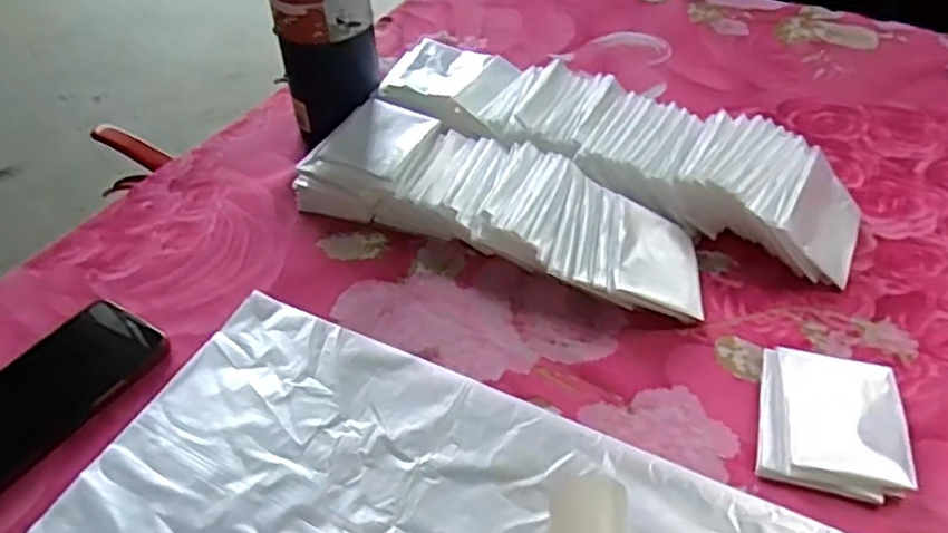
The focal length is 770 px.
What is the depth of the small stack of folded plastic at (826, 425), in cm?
43.5
